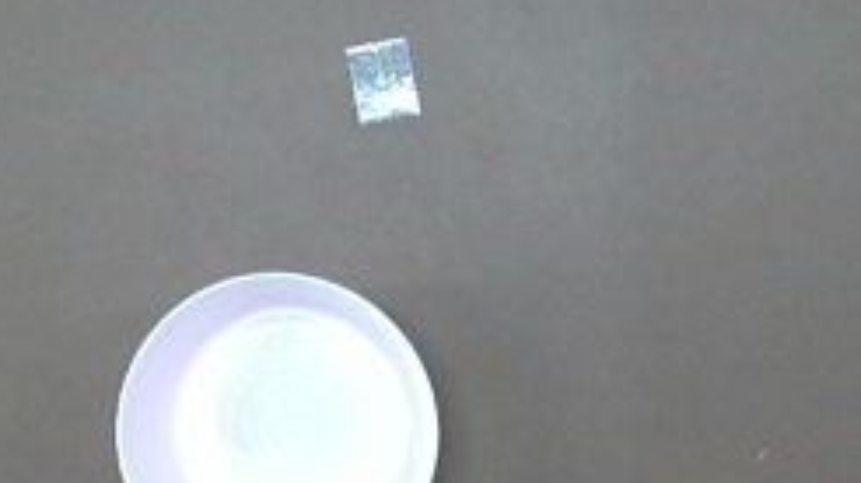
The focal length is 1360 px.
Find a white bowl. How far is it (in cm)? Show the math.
Position in the image: (274, 421)
Endpoints: (117, 434), (435, 434)
Size in pixels = 435 − 117 = 318 px
Real size ≈ 12.5 cm
Distance from the camera = focal length × real size / size in pixels = 1360 × 12.5 / 318 = 53.5 cm
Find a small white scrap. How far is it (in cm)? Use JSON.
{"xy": [383, 71], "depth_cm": 52.8}
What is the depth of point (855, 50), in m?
0.518
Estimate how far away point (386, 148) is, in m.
0.533
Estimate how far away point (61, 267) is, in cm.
54.6
